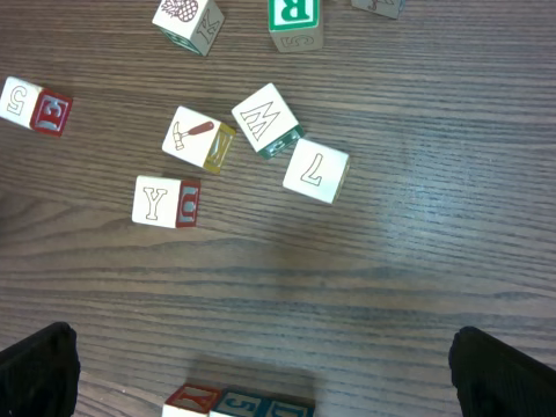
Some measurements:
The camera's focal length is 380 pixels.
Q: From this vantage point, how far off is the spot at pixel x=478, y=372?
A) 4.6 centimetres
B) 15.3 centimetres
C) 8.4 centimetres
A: C) 8.4 centimetres
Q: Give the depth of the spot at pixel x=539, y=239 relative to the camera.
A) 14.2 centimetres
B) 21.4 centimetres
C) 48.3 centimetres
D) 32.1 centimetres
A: B) 21.4 centimetres
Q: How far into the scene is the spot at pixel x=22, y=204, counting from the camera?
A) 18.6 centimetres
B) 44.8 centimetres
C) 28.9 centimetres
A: C) 28.9 centimetres
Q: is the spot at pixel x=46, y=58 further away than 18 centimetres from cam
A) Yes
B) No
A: A) Yes
